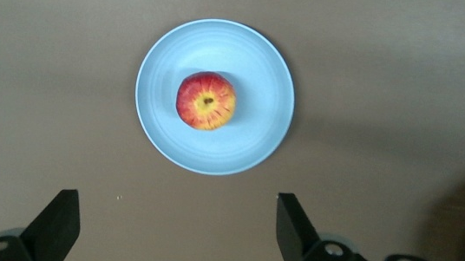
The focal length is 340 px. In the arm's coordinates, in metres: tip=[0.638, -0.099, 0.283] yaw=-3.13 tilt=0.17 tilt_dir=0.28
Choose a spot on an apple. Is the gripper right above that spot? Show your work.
Apple: at (206, 101)
Spot straight below the gripper: (222, 114)
Offset right in the image ≈ -0.018 m
Offset up in the image ≈ 0.015 m
Image right, in the arm's axes = (cos(yaw), sin(yaw)) = (cos(-3.13), sin(-3.13)) = (-1.000, -0.012)
Image up, in the arm's axes = (-sin(yaw), cos(yaw)) = (0.012, -1.000)
Move = offset right × image right + offset up × image up = -0.018 × (-1.000, -0.012) + 0.015 × (0.012, -1.000) = (0.018, -0.015) m
Target = tip + move = (0.638, -0.099) + (0.018, -0.015) = (0.656, -0.114) m
Distance to move = √(0.018² + (-0.015)²) = 0.023 m
Lined up (within 0.02 m)? 0.023 ≥ 0.02, so no
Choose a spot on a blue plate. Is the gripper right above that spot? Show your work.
Blue plate: at (225, 47)
Spot straight below the gripper: (222, 114)
Offset right in the image ≈ -0.001 m
Offset up in the image ≈ 0.075 m
Image right, in the arm's axes = (cos(yaw), sin(yaw)) = (cos(-3.13), sin(-3.13)) = (-1.000, -0.012)
Image up, in the arm's axes = (-sin(yaw), cos(yaw)) = (0.012, -1.000)
Move = offset right × image right + offset up × image up = -0.001 × (-1.000, -0.012) + 0.075 × (0.012, -1.000) = (0.002, -0.075) m
Target = tip + move = (0.638, -0.099) + (0.002, -0.075) = (0.640, -0.174) m
Distance to move = √(0.002² + (-0.075)²) = 0.075 m
Lined up (within 0.02 m)? 0.075 ≥ 0.02, so no
